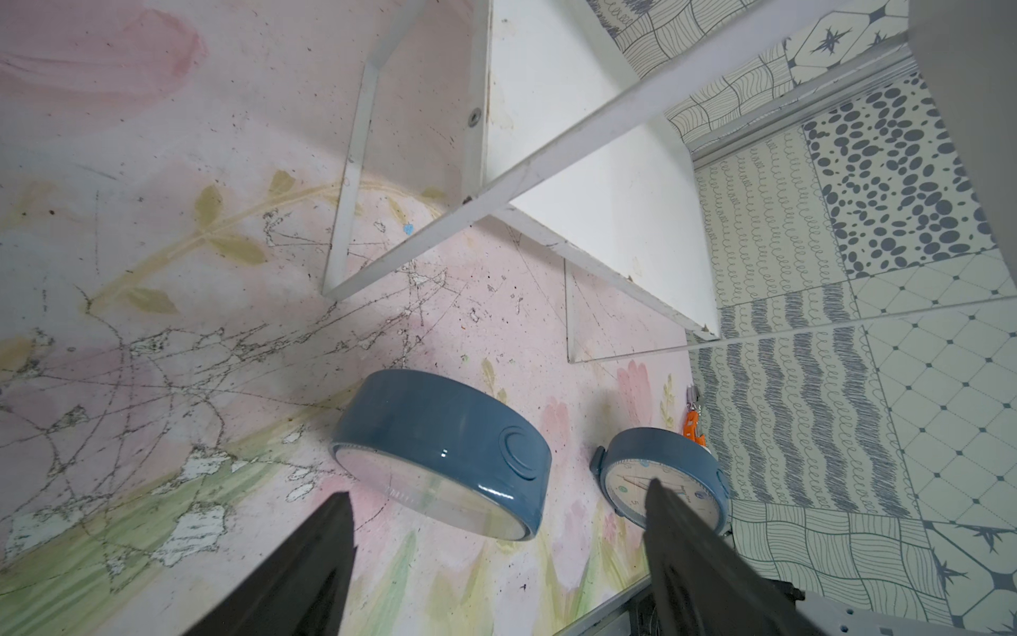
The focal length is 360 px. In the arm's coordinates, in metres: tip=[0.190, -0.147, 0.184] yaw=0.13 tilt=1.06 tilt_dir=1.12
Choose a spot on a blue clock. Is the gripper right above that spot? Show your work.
Blue clock: at (644, 456)
Where the gripper would land: (296, 478)
Offset right in the picture: about 0.297 m
Offset up in the picture: about 0.007 m
Picture right, in the arm's axes = (cos(yaw), sin(yaw)) = (cos(0.13), sin(0.13)) = (0.992, 0.130)
Picture up, in the arm's axes = (-sin(yaw), cos(yaw)) = (-0.130, 0.992)
Move = offset right * picture right + offset up * picture up = 0.297 * (0.992, 0.130) + 0.007 * (-0.130, 0.992) = (0.294, 0.046) m
Goal = tip + move = (0.190, -0.147) + (0.294, 0.046) = (0.484, -0.101) m
Distance to move = sqrt(0.294^2 + 0.046^2) = 0.298 m
Lined up (within 0.02 m)? 0.298 >= 0.02, so no
